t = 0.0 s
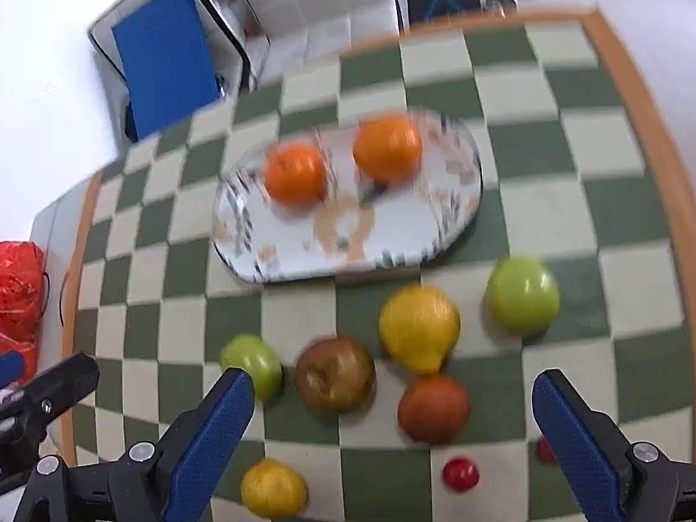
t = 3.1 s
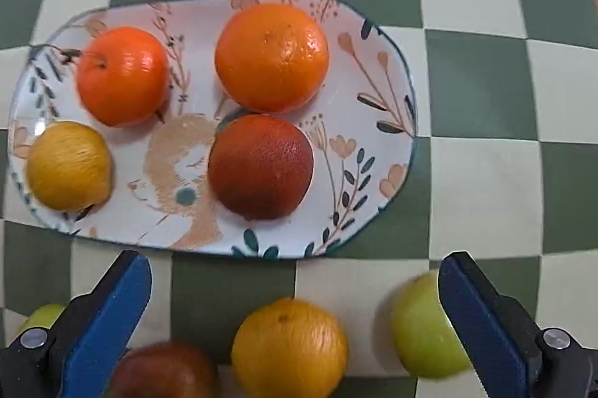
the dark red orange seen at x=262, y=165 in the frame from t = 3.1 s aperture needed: 2.0 inches
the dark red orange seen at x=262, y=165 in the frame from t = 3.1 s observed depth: 7.3 inches
